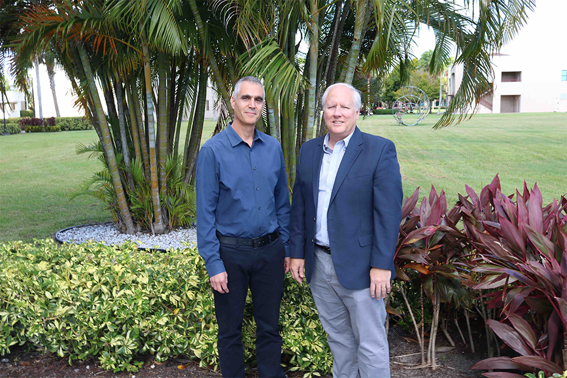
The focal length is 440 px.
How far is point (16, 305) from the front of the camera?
2.99 metres

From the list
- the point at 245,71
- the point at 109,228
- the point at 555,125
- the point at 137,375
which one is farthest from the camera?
the point at 555,125

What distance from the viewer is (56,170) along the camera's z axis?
14133mm

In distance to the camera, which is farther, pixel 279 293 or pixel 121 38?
pixel 121 38

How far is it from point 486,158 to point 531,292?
13485mm

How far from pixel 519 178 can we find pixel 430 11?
298 inches

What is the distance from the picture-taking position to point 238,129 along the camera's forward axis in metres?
2.50

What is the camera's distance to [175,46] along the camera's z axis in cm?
440

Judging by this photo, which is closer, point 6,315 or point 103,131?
point 6,315

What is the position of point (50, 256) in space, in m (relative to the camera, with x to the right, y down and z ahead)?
(-1.87, 0.54, 3.57)

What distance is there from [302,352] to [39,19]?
4253mm

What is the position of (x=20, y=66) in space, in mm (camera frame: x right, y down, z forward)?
(-3128, -1454, 5281)

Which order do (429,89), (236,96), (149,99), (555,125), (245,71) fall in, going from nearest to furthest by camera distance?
(236,96) < (245,71) < (149,99) < (555,125) < (429,89)

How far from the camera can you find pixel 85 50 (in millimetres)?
5246

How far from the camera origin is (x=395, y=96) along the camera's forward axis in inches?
1832

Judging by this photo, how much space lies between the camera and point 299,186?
244cm

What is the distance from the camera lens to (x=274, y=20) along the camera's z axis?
4.23 meters

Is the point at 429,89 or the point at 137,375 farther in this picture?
the point at 429,89

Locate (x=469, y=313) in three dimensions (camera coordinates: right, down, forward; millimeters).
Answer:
(1380, 921, 3299)

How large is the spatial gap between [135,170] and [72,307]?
10.2 feet

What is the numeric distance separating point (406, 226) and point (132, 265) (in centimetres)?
197

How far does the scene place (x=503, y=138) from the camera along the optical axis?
1939 cm

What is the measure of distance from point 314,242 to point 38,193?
10002mm
